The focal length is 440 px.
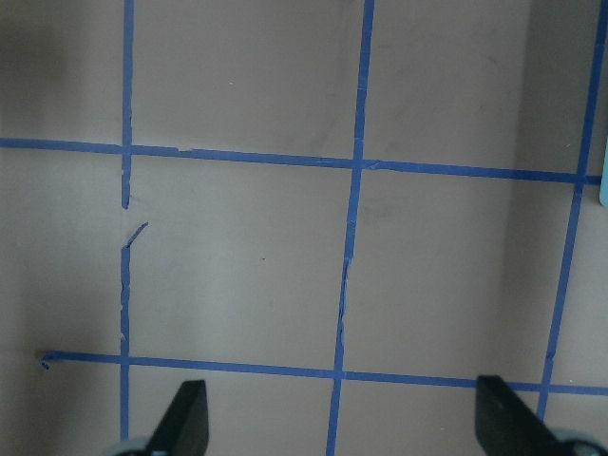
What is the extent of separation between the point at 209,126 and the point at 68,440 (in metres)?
0.410

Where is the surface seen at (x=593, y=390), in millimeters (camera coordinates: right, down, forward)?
(329, 193, 507)

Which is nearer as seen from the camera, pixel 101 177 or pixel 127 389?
pixel 101 177

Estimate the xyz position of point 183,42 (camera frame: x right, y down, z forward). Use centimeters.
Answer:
(-12.9, -18.7, 44.9)

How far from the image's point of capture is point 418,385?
507mm

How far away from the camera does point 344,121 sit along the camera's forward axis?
46.1 cm

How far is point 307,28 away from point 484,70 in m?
0.187

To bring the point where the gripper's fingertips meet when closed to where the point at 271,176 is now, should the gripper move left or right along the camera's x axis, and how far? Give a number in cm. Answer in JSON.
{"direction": "left", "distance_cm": 5.2}

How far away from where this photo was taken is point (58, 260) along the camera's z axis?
487 mm

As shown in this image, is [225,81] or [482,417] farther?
[225,81]

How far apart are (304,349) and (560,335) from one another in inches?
11.48

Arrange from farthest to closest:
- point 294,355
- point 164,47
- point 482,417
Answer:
1. point 294,355
2. point 164,47
3. point 482,417

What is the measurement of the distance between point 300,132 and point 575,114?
0.945 feet

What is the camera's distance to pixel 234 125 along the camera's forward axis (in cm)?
46.2

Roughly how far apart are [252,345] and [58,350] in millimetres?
224

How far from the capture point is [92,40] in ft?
1.476

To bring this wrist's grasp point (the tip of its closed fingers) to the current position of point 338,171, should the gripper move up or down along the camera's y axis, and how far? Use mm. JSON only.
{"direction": "up", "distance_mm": 117}

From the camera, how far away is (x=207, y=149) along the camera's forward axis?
0.467 metres

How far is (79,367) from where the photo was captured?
0.508 m

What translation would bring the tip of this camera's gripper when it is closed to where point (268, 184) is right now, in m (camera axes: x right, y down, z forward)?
(-0.055, -0.103, 0.312)

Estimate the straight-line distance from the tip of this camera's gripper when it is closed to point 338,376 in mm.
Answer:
366

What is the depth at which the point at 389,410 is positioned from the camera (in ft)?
1.682

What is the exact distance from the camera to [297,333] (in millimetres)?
499

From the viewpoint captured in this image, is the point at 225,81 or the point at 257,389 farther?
the point at 257,389

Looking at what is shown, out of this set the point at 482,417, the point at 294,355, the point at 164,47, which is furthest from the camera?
the point at 294,355

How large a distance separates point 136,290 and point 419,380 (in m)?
0.338

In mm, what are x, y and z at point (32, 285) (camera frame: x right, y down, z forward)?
(-312, 68, 492)
